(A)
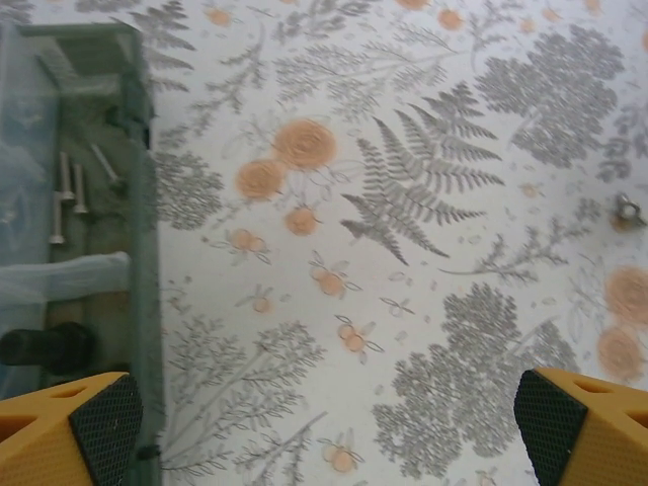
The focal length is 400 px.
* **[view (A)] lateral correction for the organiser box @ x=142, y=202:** left
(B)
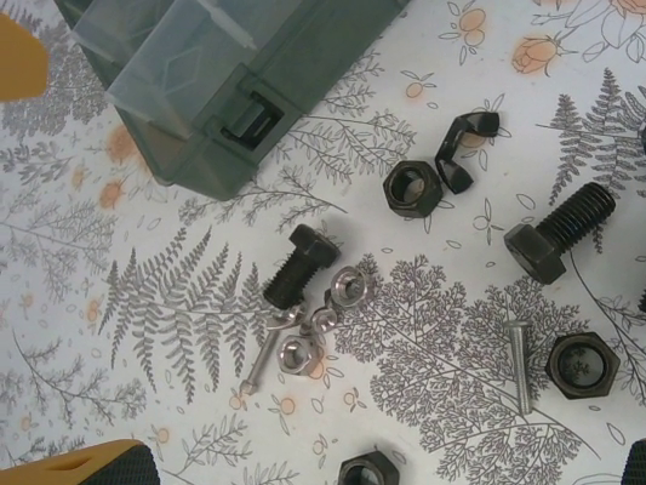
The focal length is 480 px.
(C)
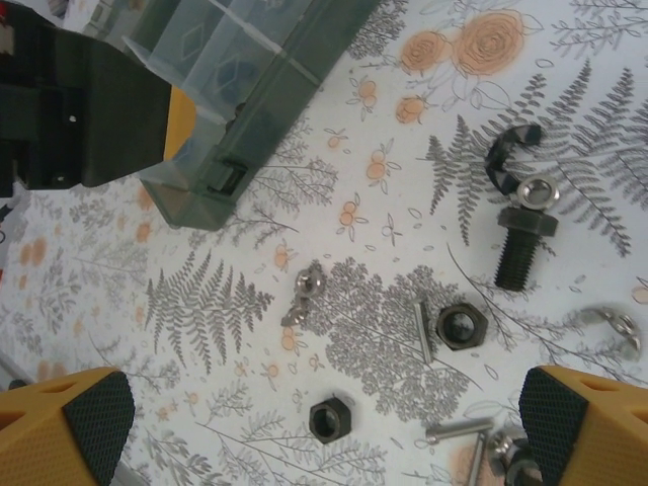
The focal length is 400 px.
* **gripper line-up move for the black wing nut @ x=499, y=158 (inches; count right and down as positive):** (+3.6, -0.8)
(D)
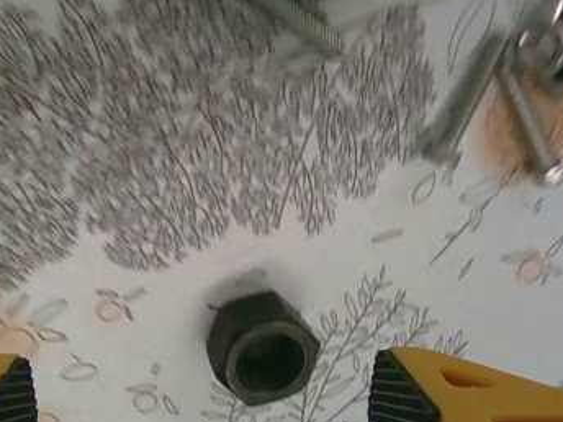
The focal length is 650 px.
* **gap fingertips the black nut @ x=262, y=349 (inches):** 2.8
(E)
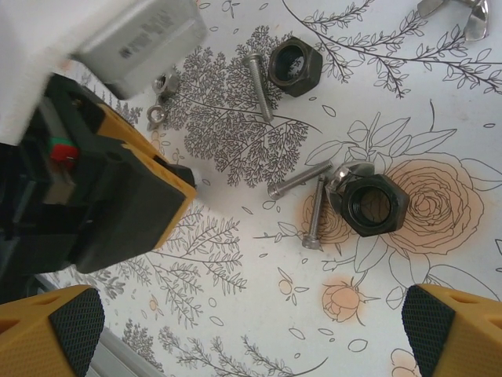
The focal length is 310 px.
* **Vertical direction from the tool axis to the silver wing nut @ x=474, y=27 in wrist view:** up
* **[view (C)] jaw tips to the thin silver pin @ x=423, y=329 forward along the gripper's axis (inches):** 4.4
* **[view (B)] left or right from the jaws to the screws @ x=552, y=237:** right
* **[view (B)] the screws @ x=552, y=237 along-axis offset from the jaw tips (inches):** 4.0
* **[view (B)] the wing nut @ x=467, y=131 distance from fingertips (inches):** 6.4
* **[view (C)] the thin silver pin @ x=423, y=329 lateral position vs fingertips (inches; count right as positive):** +2.2
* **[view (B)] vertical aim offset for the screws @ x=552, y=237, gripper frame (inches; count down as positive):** -0.4
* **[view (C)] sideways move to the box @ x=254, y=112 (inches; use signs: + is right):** -1.9
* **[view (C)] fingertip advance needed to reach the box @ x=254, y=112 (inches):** 8.5
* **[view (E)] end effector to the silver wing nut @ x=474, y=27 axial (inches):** 2.2
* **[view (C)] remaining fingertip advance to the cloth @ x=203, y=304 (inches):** 8.3
